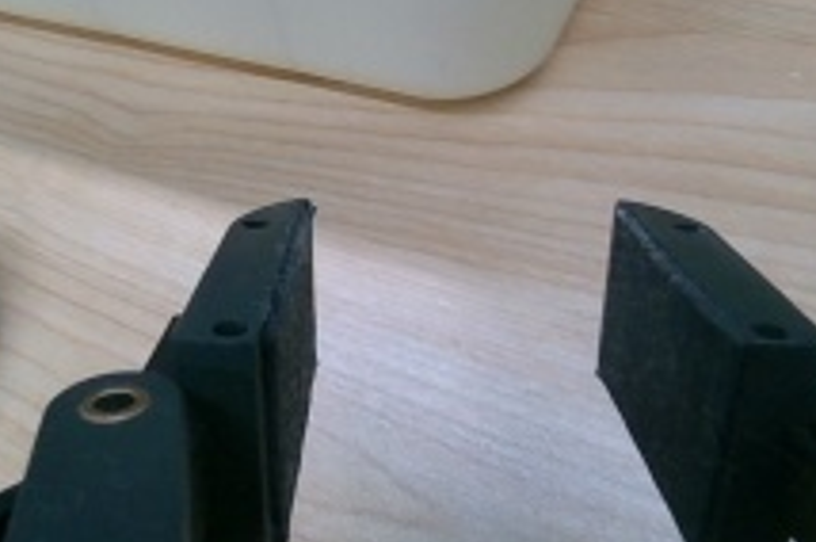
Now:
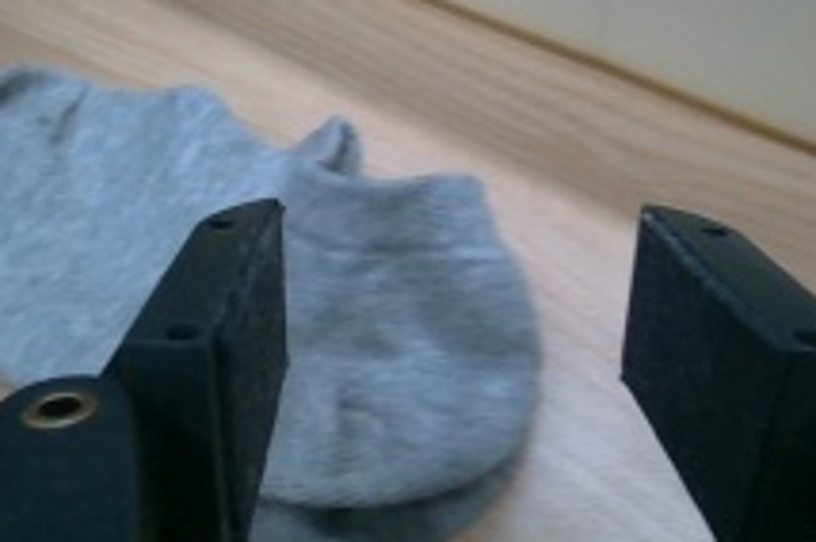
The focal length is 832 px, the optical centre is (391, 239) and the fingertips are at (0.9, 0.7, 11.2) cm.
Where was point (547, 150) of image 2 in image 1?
[57, 127]
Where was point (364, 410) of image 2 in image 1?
out of view
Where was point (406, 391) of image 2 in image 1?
out of view
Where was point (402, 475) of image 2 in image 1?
out of view
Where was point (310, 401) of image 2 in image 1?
out of view
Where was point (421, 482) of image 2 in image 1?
out of view
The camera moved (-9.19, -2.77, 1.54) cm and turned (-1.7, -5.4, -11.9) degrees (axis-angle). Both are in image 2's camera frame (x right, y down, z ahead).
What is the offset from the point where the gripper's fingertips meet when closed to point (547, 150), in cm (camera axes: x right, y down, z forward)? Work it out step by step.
In image 1: (57, 127)
Lens distortion: small
With the camera's turn undone = (57, 127) rotated by (1.7, 5.4, 11.9) degrees = (174, 49)
Disparity in x = 174 − 547 = -373 px
Pixels from centre = 174 − 391 = -217 px
Depth = (focal length × move right − pixels from centre × move ahead) ÷ disparity = (832 × (-9.19) − (-217) × 1.54) ÷ (-373) = (-7646.08 − (-334.18)) ÷ (-373) = -7311.9 ÷ (-373) = 19.6 cm
Right of the camera = (x − centre x) × depth ÷ focal length = (547 − 391) × 19.6 ÷ 832 = 3.7 cm
Down from the camera = (y − centre y) × depth ÷ focal length = (150 − 239) × 19.6 ÷ 832 = -2.1 cm
Offset = (right, down, depth) − fingertips = (3.7, -2.1, 19.6) − (0.9, 0.7, 11.2) = (2.8, -2.8, 8.4) cm
Would the fingertips close on that exact spot? no
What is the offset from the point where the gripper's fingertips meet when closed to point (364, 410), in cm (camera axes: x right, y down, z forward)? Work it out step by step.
In image 1: out of view, so can't triangulate
Estimated depth ≈ 14.2 cm
Right of the camera = (x − centre x) × depth ÷ focal length = (364 − 391) × 14.2 ÷ 832 = -0.5 cm
Down from the camera = (y − centre y) × depth ÷ focal length = (410 − 239) × 14.2 ÷ 832 = 2.9 cm
Offset = (right, down, depth) − fingertips = (-0.5, 2.9, 14.2) − (0.9, 0.7, 11.2) = (-1.4, 2.2, 3.0) cm
Would the fingertips close on that exact spot? no
